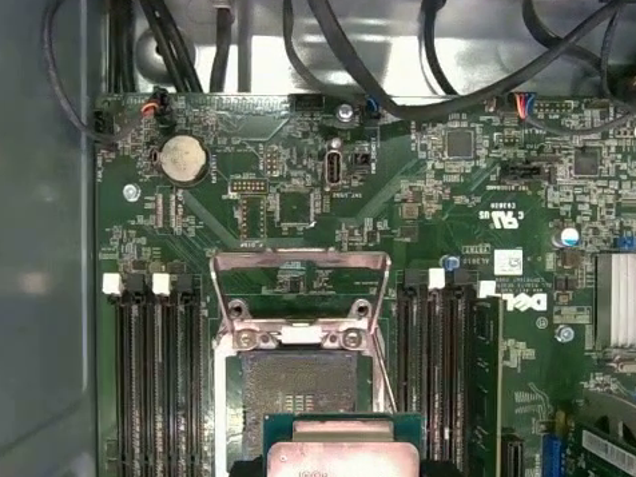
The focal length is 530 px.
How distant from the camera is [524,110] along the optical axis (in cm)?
22.6

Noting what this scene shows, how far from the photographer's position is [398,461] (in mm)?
139

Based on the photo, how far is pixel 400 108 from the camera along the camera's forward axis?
225 millimetres

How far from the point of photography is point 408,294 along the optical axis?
0.754 feet

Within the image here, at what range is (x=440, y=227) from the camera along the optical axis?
24.1 centimetres

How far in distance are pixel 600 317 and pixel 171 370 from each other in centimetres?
19.4

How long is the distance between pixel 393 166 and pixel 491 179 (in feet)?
0.15

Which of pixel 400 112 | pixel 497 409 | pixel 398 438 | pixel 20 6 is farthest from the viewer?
pixel 400 112

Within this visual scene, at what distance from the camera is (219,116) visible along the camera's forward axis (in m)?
0.24

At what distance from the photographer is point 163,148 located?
234 mm

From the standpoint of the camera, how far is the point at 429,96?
242mm

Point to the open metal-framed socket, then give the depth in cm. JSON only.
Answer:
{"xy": [294, 385], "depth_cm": 23.2}

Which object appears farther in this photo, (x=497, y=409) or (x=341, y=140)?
(x=341, y=140)

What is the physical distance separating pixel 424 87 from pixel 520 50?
0.165ft

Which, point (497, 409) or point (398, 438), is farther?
point (497, 409)

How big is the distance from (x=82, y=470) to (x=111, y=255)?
0.313 ft

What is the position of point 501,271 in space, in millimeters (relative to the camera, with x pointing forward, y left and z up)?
(241, -84, -15)

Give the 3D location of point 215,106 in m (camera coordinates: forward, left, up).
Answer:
(0.240, 0.046, 0.059)
